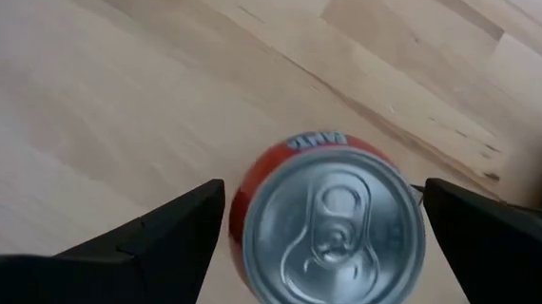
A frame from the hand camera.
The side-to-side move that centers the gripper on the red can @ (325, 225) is 4 millimetres to the left.
